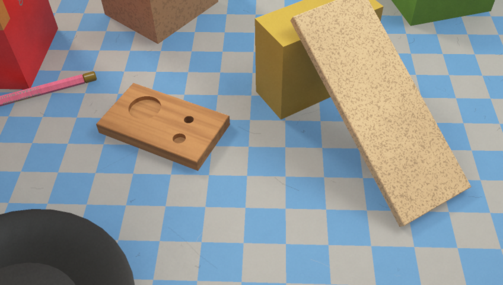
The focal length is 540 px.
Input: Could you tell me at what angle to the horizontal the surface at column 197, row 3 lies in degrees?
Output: 90°.
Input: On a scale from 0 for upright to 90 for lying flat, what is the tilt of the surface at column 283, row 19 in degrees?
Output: 90°.
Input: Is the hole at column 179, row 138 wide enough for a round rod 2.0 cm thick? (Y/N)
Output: N.
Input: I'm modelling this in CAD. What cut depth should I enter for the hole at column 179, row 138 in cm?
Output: 0.4 cm.
